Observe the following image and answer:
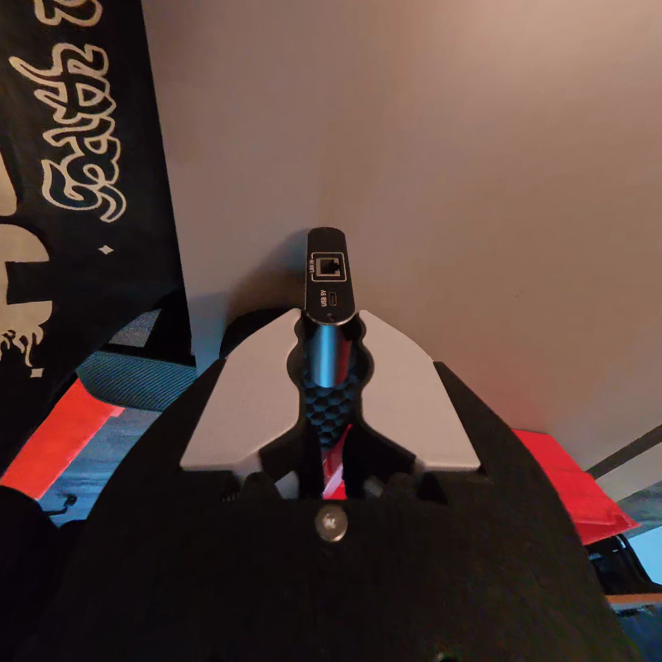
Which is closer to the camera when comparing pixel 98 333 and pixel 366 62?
pixel 366 62

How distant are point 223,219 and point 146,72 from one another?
0.259ft

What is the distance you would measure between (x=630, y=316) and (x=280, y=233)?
296 millimetres

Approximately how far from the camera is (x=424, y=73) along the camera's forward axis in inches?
5.10

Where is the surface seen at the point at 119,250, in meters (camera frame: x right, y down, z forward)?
(-0.145, -0.055, 0.191)

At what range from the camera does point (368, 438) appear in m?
0.07

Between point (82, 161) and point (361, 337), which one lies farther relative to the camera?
point (82, 161)

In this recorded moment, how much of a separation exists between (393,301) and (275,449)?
0.16 meters

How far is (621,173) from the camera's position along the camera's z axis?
16.3 centimetres

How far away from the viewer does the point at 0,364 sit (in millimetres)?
162

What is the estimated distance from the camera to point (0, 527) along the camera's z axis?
176mm

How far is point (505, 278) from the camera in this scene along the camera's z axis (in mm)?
204

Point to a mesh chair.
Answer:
[136, 387]

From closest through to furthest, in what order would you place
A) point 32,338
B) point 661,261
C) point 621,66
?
1. point 621,66
2. point 32,338
3. point 661,261

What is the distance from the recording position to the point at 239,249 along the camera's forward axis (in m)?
0.18

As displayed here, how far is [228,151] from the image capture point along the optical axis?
5.68 inches

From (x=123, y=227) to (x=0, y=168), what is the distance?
5.5cm

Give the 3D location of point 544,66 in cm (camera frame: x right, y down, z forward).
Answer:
(10.0, -12.5, 13.1)

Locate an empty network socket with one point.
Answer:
(330,267)
